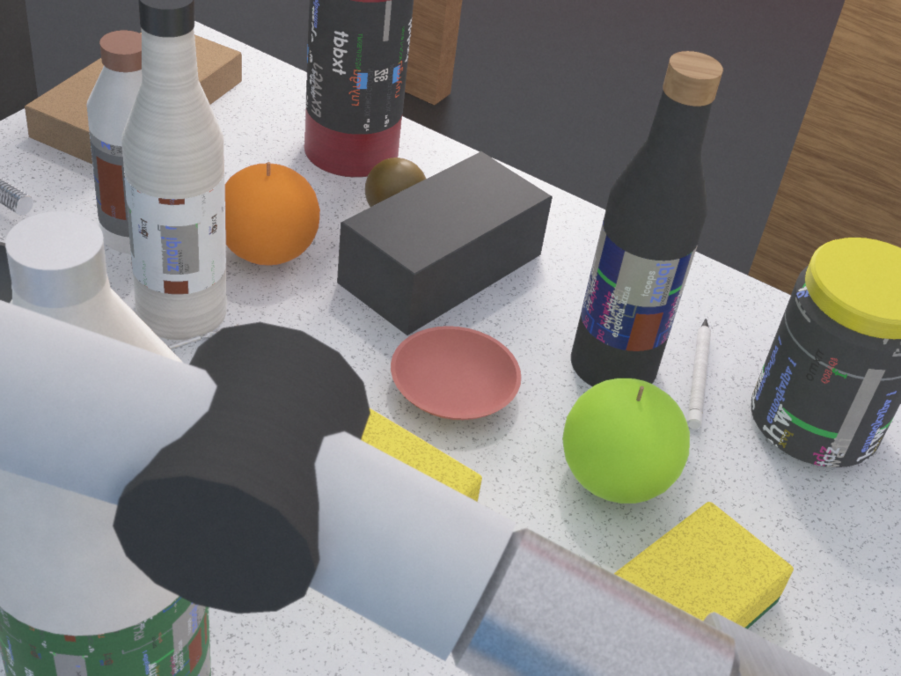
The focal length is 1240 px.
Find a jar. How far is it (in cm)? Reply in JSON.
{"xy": [835, 356], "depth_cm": 73.2}
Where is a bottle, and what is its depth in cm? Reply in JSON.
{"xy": [649, 234], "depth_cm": 73.4}
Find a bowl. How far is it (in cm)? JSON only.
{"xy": [456, 372], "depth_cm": 81.6}
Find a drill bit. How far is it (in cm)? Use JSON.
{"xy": [194, 339], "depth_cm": 81.3}
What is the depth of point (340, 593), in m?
0.315
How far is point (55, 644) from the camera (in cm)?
47.4
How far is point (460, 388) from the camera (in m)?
0.805
